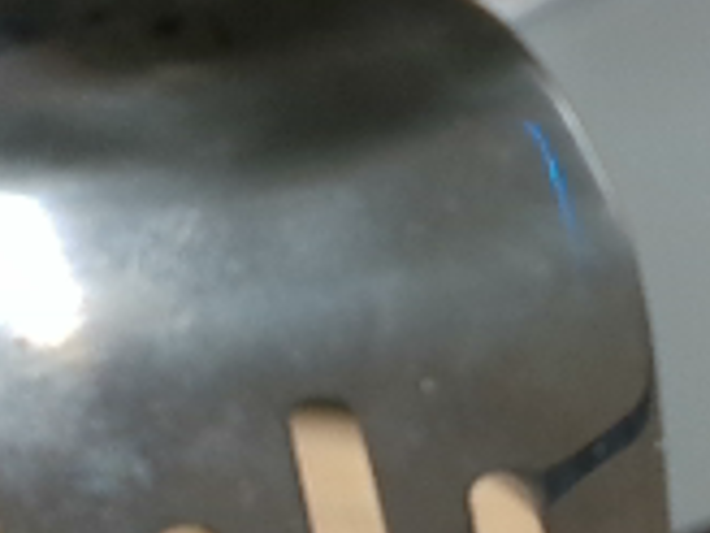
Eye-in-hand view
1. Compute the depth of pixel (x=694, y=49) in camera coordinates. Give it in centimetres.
About 24.0 cm.
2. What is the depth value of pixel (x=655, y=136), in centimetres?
It's roughly 25.4 cm from the lens.
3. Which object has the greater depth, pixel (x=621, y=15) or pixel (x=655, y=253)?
Probably pixel (x=655, y=253).
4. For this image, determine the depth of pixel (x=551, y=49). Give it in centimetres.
Depth: 23.9 cm.
